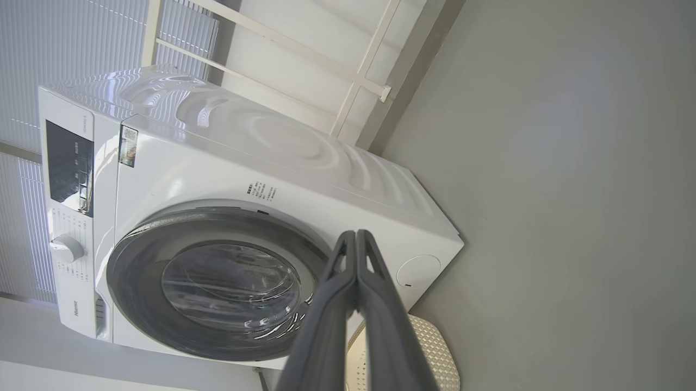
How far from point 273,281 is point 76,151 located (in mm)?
402

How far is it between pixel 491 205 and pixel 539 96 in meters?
0.238

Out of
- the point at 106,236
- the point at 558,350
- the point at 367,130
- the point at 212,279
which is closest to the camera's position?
the point at 558,350

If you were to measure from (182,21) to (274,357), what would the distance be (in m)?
1.135

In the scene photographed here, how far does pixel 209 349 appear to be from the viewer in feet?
1.886

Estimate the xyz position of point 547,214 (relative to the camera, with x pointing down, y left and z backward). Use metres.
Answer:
(0.034, -0.333, -0.433)

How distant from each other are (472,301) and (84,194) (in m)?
0.721

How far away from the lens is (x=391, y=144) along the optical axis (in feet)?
3.625

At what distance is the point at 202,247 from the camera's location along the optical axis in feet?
1.605

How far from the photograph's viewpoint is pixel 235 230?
442mm

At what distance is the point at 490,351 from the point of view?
455 millimetres

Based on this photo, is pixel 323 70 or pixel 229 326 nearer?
pixel 229 326

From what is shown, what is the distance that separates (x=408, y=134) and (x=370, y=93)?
0.853 ft

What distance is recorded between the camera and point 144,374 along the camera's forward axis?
144.9cm

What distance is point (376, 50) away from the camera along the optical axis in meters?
1.025

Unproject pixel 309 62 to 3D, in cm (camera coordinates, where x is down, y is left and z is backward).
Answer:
(-51.9, 15.2, -103.1)

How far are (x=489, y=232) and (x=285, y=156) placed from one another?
0.442 metres

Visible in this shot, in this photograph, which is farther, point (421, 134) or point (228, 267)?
point (421, 134)

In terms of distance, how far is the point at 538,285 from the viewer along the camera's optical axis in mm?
410

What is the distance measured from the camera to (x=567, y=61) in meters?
0.479

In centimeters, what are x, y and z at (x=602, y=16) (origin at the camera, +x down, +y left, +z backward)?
(-31.3, -44.7, -43.1)

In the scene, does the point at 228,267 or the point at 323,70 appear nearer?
the point at 228,267

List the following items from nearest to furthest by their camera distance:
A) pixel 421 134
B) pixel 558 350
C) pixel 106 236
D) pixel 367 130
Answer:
pixel 558 350 < pixel 106 236 < pixel 421 134 < pixel 367 130
